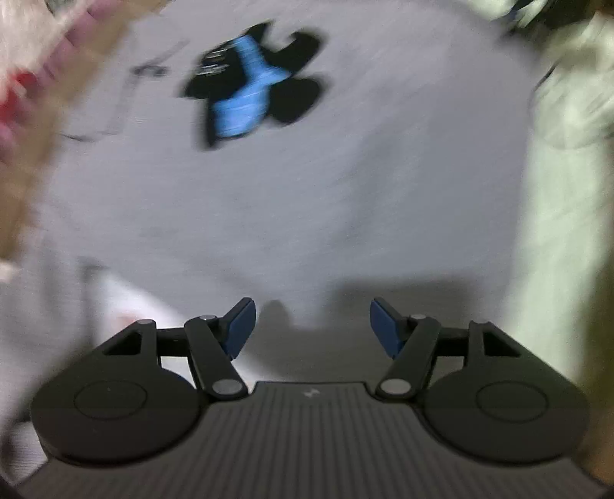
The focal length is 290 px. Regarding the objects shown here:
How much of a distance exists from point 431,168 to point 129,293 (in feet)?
1.06

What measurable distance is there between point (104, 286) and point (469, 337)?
340 mm

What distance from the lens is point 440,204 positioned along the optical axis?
226 millimetres

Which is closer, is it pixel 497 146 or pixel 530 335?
pixel 530 335

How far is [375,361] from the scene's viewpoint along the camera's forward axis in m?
0.21

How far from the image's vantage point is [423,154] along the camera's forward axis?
0.24 meters

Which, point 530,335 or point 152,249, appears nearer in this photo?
point 530,335

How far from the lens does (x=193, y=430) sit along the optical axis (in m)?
0.04

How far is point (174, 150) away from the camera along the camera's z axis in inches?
11.45

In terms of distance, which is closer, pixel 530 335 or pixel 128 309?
pixel 530 335

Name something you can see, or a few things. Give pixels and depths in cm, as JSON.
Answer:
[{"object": "sweater", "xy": [307, 192], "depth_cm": 25.0}]

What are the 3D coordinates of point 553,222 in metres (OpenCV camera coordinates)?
(0.231, -0.014, 0.205)

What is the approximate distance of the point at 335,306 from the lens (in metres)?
0.22

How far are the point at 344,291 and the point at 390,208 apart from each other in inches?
3.08

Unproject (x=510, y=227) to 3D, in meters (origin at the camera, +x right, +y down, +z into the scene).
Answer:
(0.175, -0.009, 0.212)

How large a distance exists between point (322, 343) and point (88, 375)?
18.6cm

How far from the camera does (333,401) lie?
0.06m

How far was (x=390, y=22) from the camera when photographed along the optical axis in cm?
31.0
